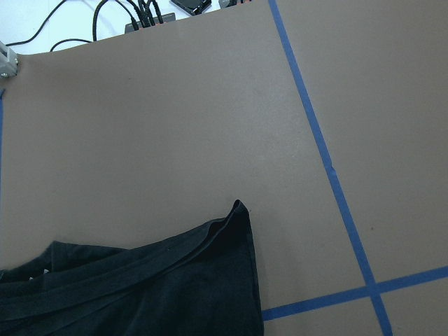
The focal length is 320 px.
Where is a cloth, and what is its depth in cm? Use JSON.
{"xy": [187, 283], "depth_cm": 33.8}
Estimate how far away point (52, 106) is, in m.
0.436
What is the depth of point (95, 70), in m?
0.450
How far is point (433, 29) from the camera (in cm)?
41.7
